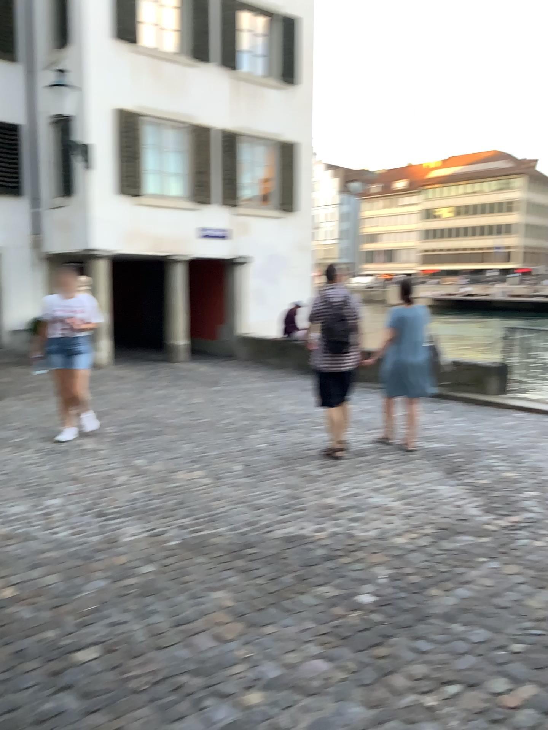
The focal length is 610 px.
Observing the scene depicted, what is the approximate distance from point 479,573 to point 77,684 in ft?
6.63

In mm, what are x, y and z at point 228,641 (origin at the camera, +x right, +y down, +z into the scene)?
(-182, 1164, 2488)

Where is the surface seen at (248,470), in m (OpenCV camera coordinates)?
(-0.20, 0.92, 4.92)

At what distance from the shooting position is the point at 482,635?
258 centimetres

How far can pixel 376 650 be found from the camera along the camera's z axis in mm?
2451

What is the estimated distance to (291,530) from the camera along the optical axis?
3.68 meters

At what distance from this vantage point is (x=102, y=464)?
4.90 metres

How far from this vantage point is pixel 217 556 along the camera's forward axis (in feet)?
10.8

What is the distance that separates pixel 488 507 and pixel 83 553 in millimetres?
2644

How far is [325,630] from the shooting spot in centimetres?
259

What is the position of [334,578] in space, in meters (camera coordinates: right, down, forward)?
(0.31, 1.12, 3.06)

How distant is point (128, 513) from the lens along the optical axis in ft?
12.8

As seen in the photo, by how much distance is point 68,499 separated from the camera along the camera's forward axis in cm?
412

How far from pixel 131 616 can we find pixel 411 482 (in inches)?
104

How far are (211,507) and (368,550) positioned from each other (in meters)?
1.14

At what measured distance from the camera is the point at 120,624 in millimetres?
2609
